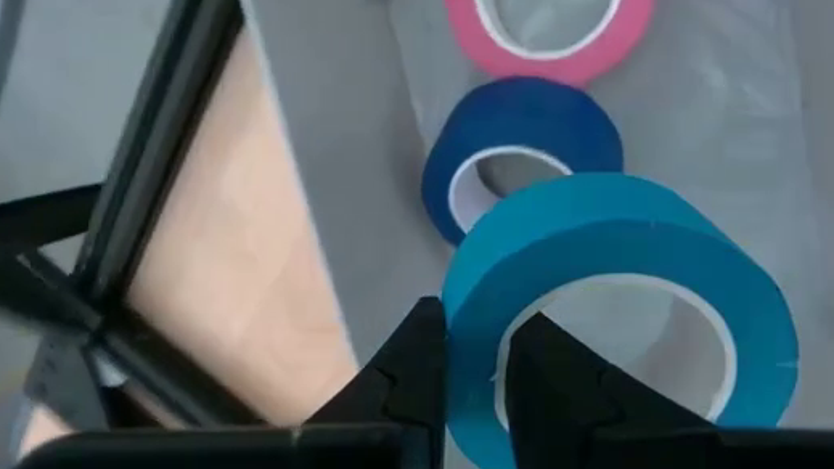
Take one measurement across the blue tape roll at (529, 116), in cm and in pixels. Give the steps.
Physical size ≈ 5.9 cm
Edge pixels: (422, 185), (598, 106)
Size in the image = √((598 − 422)² + (185 − 106)²) = 193 px
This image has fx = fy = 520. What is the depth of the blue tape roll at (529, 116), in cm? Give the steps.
Depth = focal length × physical size / size in the image = 520 × 5.9 / 193 = 15.9 cm
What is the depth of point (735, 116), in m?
0.164
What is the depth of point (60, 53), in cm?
124.8
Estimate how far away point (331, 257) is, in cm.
13.2
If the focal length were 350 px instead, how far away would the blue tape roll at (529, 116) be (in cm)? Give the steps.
Depth = focal length × physical size / size in the image = 350 × 5.9 / 193 = 10.7 cm
